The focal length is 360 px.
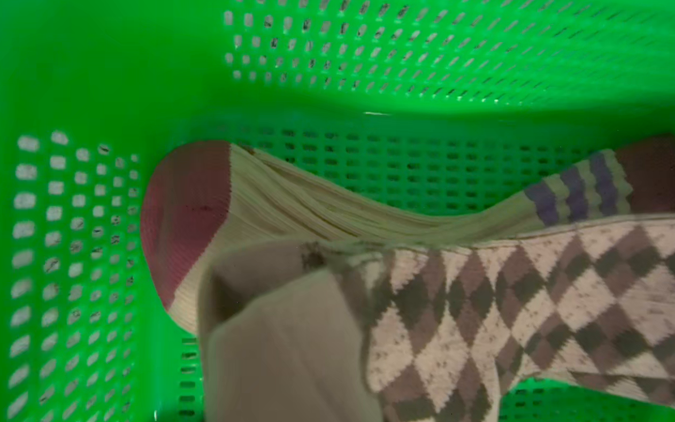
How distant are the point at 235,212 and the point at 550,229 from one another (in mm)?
134

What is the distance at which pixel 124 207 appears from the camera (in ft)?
0.400

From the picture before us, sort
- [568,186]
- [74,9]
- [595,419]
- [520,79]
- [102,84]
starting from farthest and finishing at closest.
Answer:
[595,419] → [568,186] → [520,79] → [102,84] → [74,9]

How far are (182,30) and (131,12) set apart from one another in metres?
0.021

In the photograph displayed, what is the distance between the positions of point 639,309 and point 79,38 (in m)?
0.225

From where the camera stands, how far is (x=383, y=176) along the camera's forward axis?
0.606ft

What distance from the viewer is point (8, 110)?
0.079 metres

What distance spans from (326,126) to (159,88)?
0.079 metres

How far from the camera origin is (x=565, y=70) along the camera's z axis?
15.4cm

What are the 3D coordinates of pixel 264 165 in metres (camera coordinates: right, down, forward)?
(-0.030, -0.017, 0.141)

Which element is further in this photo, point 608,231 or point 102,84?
point 608,231

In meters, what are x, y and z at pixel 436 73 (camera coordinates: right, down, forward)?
(0.040, -0.053, 0.152)

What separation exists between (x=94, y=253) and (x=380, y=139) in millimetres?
135

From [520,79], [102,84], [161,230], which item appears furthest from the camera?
[520,79]

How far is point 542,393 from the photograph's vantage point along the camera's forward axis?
0.212 m

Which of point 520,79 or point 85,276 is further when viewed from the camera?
point 520,79

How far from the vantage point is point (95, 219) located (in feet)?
0.364

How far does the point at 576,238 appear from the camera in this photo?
168 mm

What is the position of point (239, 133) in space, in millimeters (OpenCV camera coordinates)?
(-45, -33, 157)

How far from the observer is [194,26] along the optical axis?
0.123 metres

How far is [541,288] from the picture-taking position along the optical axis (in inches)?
6.70
